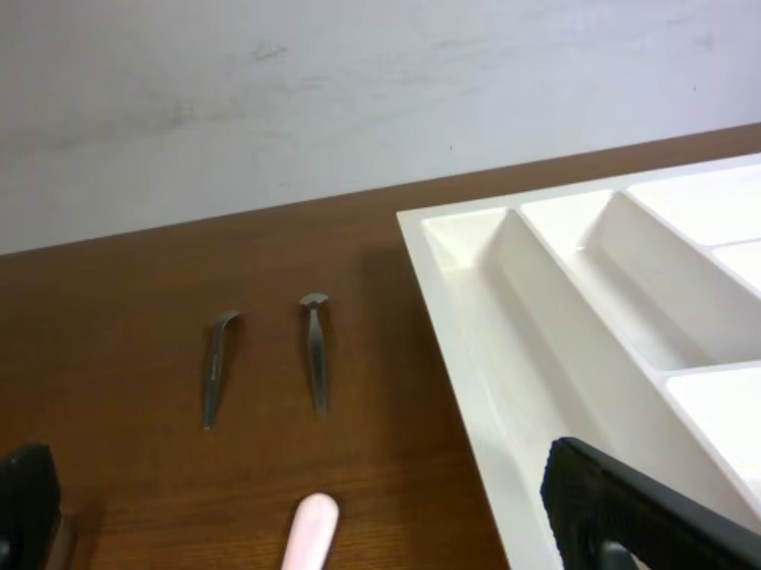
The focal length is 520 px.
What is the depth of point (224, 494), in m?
0.289
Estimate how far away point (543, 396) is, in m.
0.305
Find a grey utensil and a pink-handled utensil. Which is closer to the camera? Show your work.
Grey utensil: pixel (314, 300), depth ≈ 43.1 cm
Pink-handled utensil: pixel (314, 521), depth ≈ 25.6 cm
Comparison: 25.6 < 43.1
Closer to the camera: pink-handled utensil
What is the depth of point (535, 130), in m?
0.577
